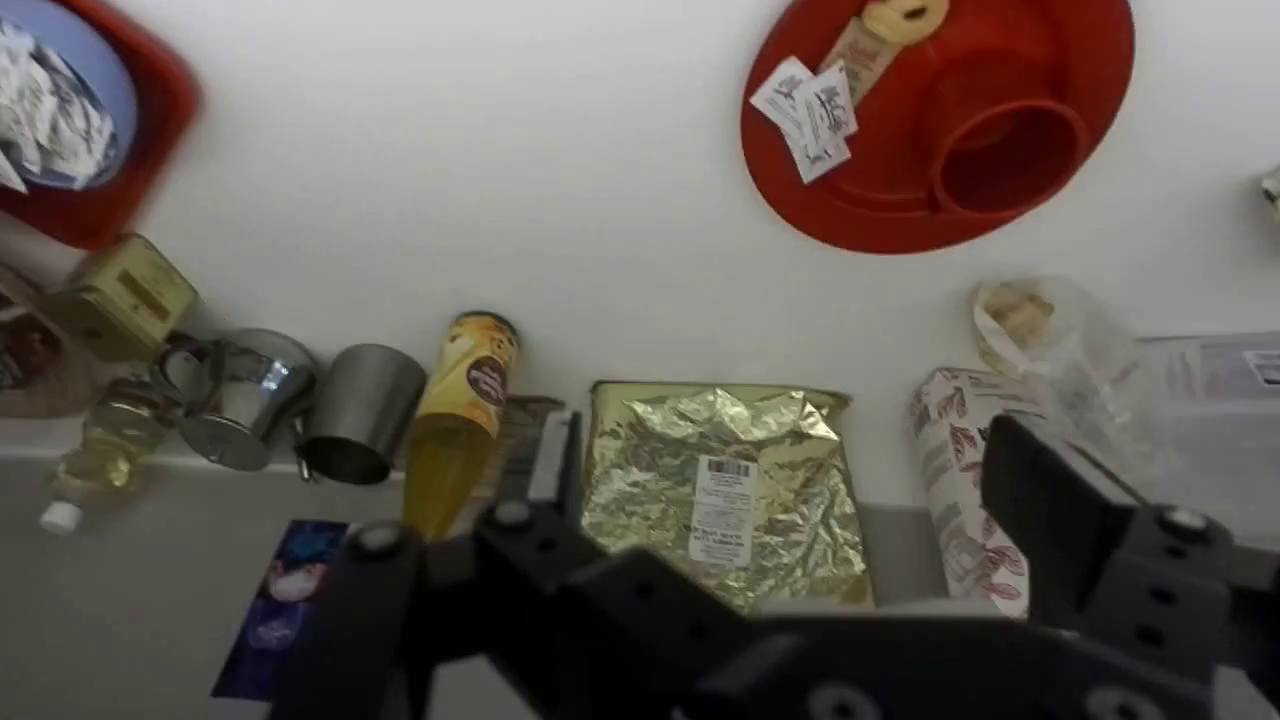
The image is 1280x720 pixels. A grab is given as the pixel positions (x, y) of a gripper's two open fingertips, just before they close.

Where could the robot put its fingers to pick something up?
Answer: [[898, 130], [973, 134]]

